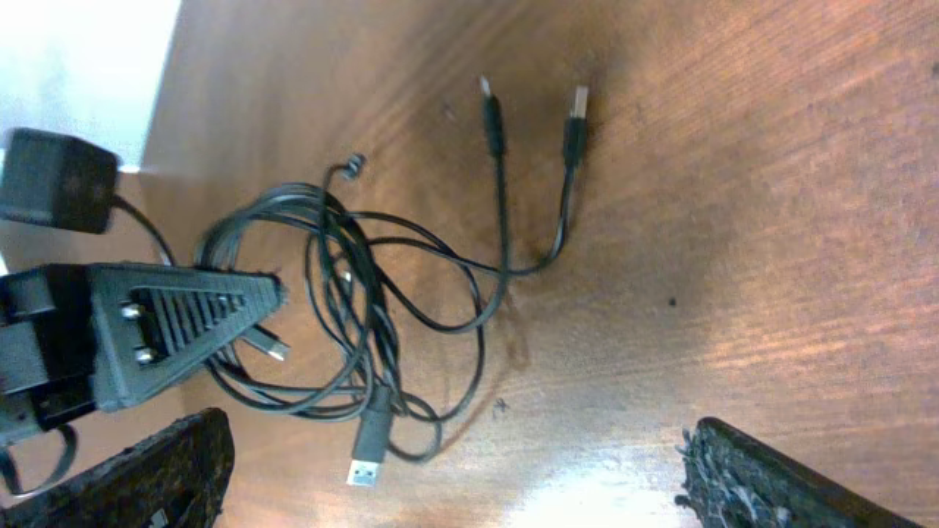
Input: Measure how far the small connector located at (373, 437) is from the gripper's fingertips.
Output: 136 millimetres
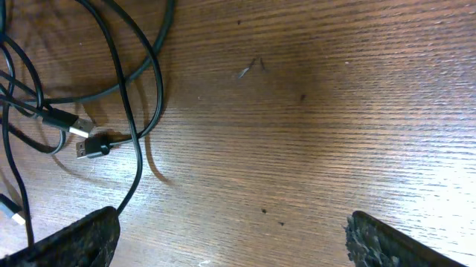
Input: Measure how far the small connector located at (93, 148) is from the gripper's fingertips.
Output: 135 millimetres
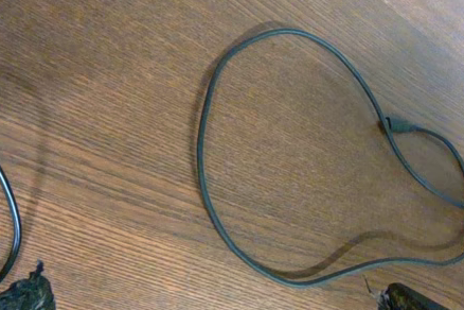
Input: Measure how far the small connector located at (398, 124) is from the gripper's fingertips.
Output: 279 millimetres
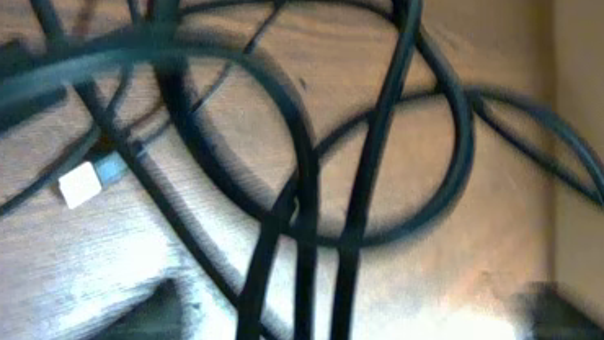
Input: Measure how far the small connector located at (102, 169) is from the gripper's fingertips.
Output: 156 millimetres
